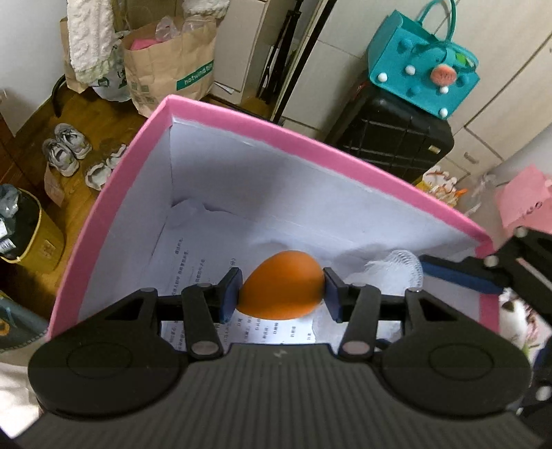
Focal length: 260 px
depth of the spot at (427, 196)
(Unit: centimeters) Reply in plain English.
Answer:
11.6cm, roughly.
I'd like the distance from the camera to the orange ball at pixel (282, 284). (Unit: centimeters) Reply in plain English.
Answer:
About 12.5cm from the camera.
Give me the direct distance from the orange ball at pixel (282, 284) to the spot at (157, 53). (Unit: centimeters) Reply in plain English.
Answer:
I get 73.5cm.
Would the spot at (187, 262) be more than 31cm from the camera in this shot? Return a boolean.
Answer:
false
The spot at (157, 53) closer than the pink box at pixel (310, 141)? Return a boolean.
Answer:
false
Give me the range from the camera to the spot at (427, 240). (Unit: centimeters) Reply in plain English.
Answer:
14.1cm or so.
